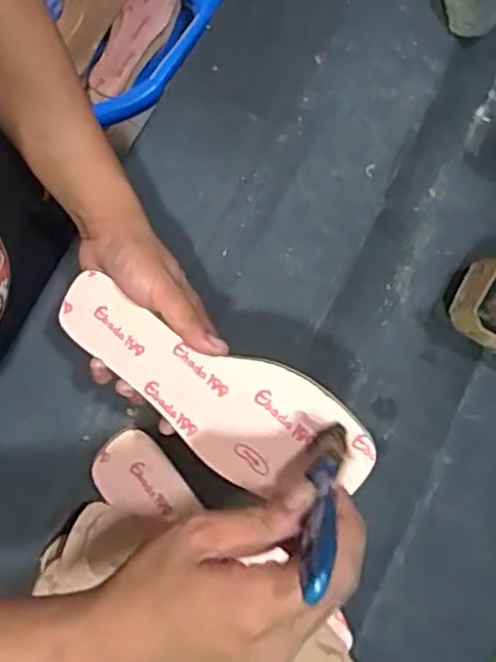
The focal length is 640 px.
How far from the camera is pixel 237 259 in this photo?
0.592 m

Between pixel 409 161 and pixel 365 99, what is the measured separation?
0.073 m

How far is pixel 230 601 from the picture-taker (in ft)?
1.118

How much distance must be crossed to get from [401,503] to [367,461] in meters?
0.180

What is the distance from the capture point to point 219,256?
23.23 inches

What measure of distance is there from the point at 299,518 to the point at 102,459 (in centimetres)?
26.2

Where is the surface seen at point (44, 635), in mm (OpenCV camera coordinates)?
(-103, 140, 361)

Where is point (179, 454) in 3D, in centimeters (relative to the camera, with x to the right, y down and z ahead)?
(-6.0, 9.1, 58.2)

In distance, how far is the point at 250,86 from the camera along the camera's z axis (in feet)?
1.919

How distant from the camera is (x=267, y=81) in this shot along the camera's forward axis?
58.5 centimetres

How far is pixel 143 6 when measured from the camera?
936mm

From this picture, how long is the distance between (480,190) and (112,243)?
14.82 inches

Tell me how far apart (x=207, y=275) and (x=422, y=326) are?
0.210 meters

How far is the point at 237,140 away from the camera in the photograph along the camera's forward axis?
1.933ft

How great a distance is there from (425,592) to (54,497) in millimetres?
319

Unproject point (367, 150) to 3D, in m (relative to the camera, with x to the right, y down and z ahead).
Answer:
(0.113, -0.176, 0.598)

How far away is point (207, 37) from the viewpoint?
57.7 cm

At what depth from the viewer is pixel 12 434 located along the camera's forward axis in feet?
1.909
